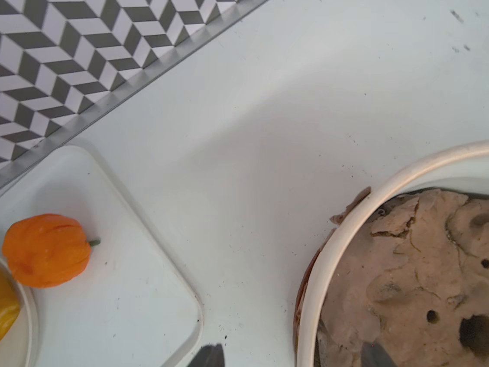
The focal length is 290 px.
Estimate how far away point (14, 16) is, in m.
0.268
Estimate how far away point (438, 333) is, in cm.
16.8
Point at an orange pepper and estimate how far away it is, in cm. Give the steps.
Pixel: (45, 241)
Endpoints: (38, 216), (64, 282)
Apparent size = sqrt((64 - 38)**2 + (282 - 216)**2) = 71 px
Actual size ~ 6.3 cm
Distance from the camera = focal length * actual size / apparent size = 290 * 6.3 / 71 = 25.7 cm
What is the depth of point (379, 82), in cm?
31.9
